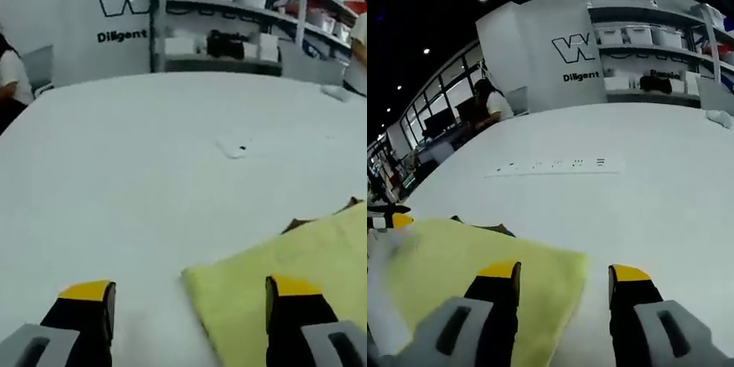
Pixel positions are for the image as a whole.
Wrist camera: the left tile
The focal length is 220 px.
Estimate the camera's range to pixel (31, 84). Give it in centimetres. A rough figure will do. Looks like 135 centimetres.
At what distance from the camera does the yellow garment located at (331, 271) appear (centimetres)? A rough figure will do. That's 15 centimetres.
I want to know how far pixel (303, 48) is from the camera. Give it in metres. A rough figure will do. It's roughly 2.38 metres from the lens.
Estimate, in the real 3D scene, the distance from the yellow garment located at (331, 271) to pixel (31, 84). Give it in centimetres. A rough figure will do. Around 206 centimetres.
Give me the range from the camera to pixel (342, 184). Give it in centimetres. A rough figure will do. It's 26 centimetres away.
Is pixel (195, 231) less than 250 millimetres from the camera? yes
